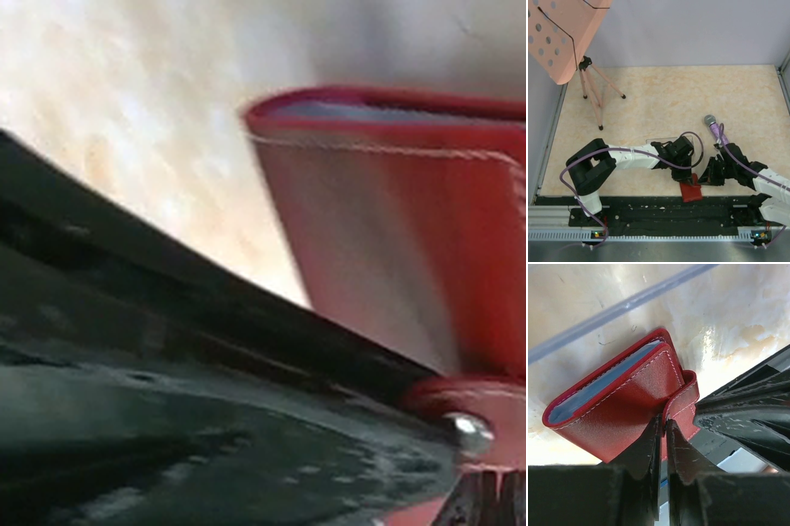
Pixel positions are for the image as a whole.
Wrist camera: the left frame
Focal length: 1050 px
How far is the surface at [44, 467] located from the surface at [145, 247]? Use cm. Answer in a sentence.
Measured in 3D, the distance from the surface at [44, 467] to the surface at [145, 247] is 3.1 cm.
Say the depth of the surface at [66, 435]. Use cm. Answer in a sentence.
Seen from the camera, the surface at [66, 435] lies at a depth of 14.2 cm.
Identify whichever of the surface at [20, 56] and the surface at [271, 370] lies farther from the camera. Answer in a sentence.
From the camera's viewpoint, the farther of the surface at [20, 56] and the surface at [271, 370] is the surface at [20, 56].
